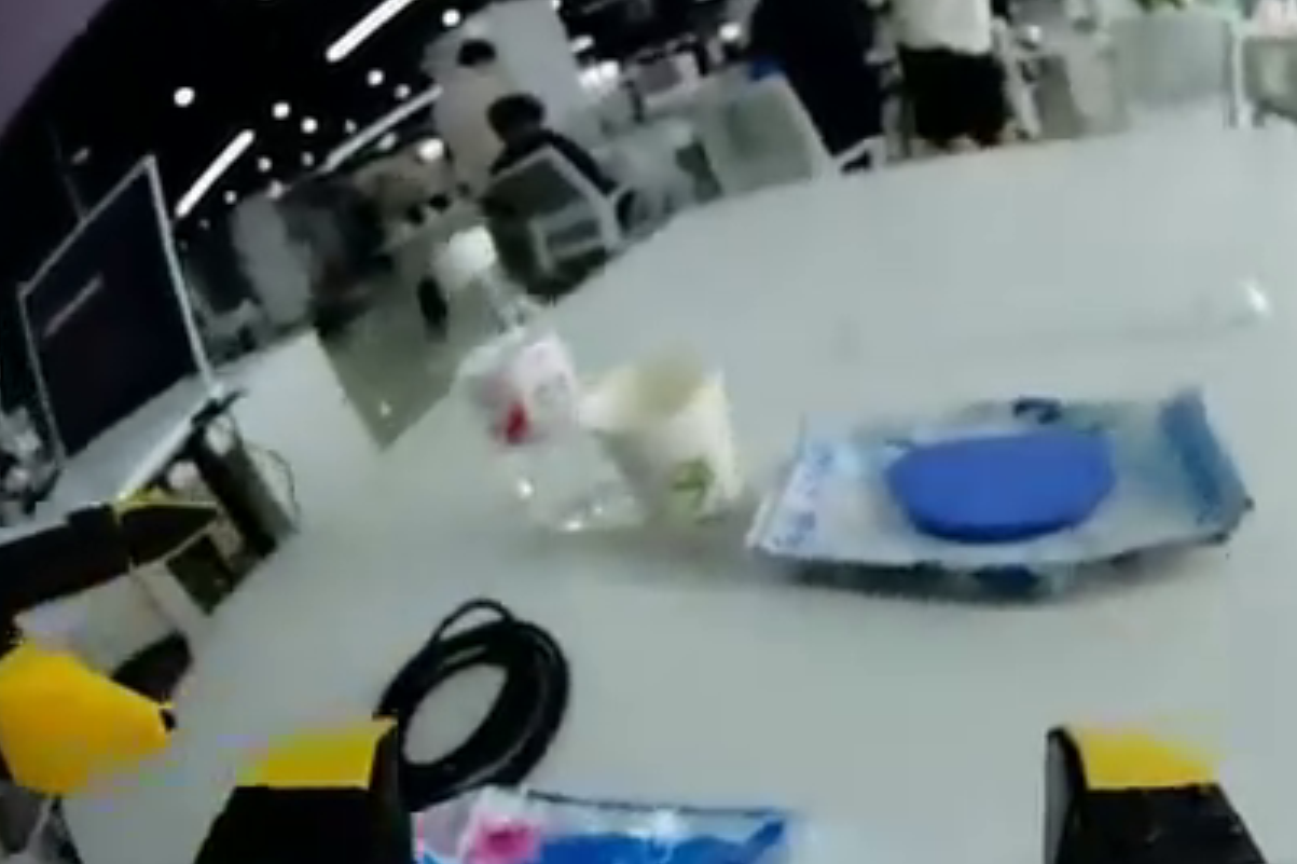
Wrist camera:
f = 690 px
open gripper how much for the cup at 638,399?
The cup at 638,399 measures 5.9 centimetres across.

